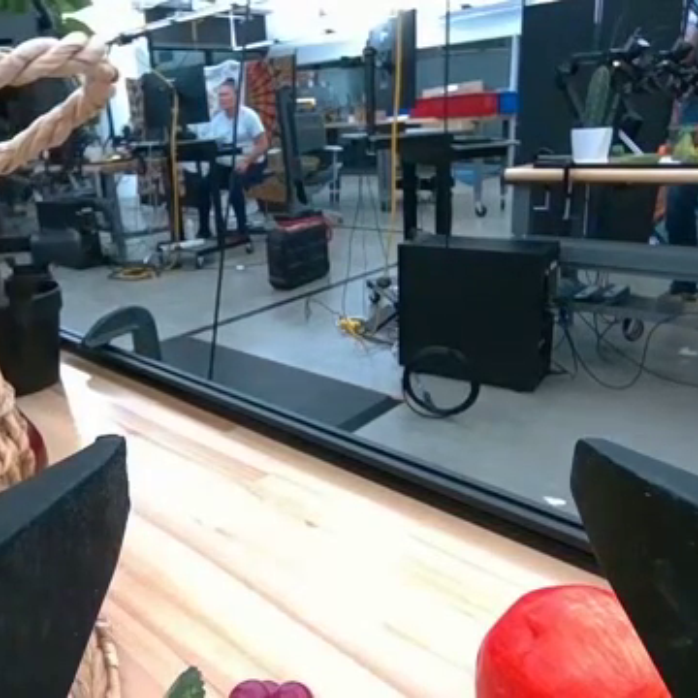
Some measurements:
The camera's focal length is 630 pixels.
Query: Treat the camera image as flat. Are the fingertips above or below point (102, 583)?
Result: above
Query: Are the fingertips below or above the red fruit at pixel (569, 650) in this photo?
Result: above
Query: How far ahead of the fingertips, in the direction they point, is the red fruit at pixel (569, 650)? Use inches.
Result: 2.9
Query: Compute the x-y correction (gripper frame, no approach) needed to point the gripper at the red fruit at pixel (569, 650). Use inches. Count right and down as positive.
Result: [3.3, 4.8]
